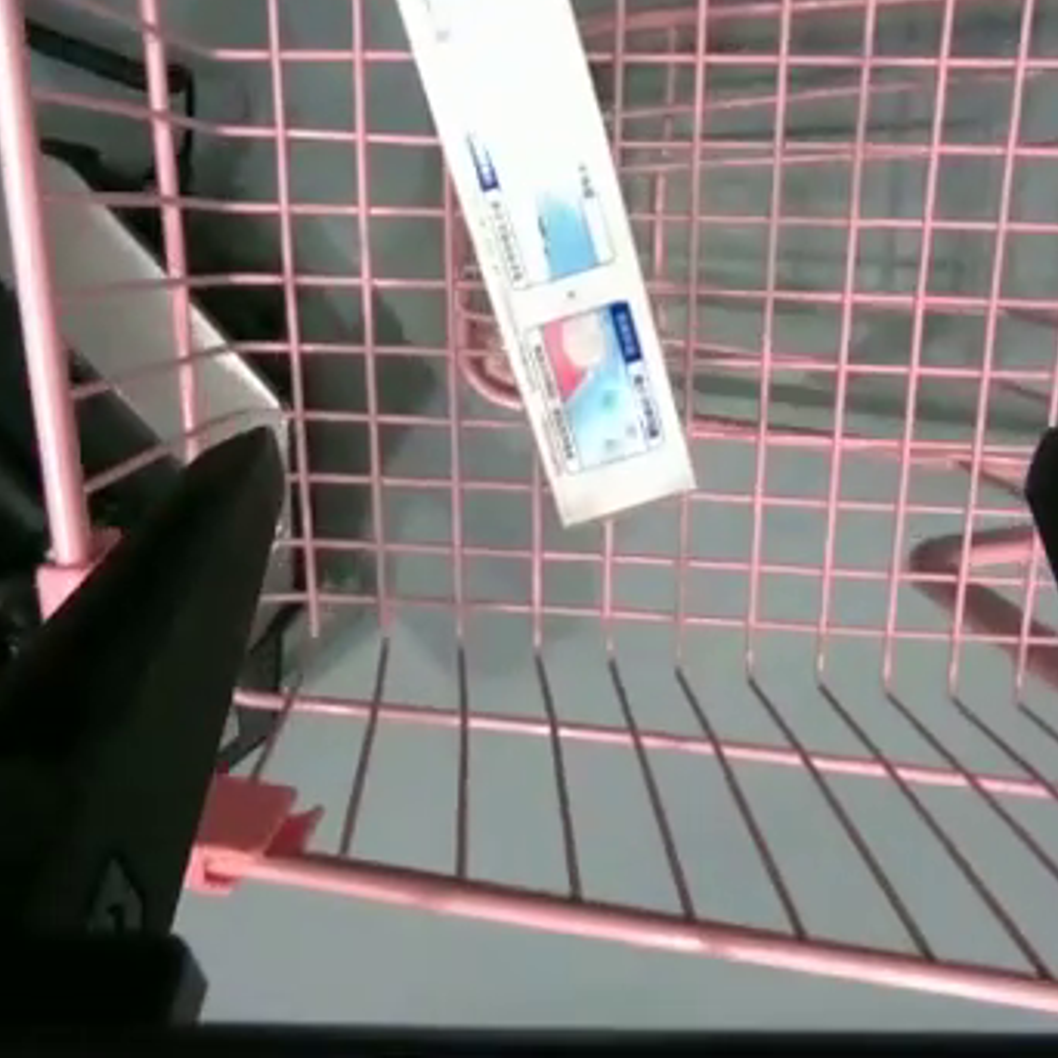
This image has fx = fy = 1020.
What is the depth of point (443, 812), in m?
1.006
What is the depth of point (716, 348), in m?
0.902
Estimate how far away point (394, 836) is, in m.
1.025
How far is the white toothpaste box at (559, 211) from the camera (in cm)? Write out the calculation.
Real size ≈ 4.1 cm
Endpoints: (475, 237), (620, 193)
Size in the image = √((620 - 475)² + (237 - 193)²) = 152 px
Distance = focal length × real size / size in the image = 1020 × 4.1 / 152 = 27.5 cm
